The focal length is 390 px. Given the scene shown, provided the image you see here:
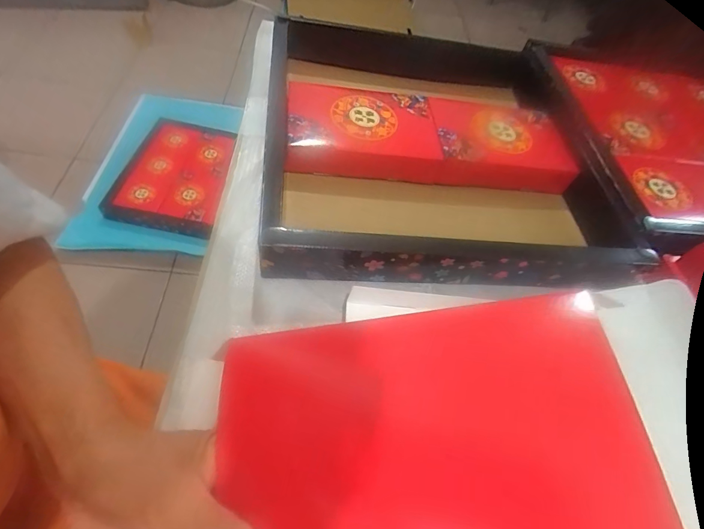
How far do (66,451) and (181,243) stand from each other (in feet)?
3.35

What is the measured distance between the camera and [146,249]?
1119 mm

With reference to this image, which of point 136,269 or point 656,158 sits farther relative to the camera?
point 136,269

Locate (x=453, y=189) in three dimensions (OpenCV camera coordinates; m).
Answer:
(0.135, -0.100, 0.514)

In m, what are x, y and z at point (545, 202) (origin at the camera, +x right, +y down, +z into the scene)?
(0.267, -0.086, 0.537)

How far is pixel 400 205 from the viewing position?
49.8cm

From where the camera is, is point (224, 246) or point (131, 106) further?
point (131, 106)

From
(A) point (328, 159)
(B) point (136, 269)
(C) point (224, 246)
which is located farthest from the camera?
(B) point (136, 269)

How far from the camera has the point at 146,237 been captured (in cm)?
114.3

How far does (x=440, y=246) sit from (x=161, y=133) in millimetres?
1357

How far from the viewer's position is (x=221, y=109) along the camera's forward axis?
1484mm

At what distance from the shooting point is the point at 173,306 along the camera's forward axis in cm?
108.0

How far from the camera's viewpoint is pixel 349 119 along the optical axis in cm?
49.2

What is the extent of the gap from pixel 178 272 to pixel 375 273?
2.905 ft

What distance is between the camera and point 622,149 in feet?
1.85

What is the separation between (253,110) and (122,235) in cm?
81.6

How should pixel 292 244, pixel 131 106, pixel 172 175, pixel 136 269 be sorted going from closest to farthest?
pixel 292 244, pixel 136 269, pixel 172 175, pixel 131 106

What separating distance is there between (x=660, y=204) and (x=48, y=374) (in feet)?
2.15

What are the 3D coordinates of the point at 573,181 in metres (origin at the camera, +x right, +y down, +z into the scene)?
(0.302, -0.113, 0.528)

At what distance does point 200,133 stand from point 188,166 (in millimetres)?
169

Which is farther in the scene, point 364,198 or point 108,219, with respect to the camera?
point 108,219

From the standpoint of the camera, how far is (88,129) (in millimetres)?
1595

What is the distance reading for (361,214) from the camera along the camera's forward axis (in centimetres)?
50.5
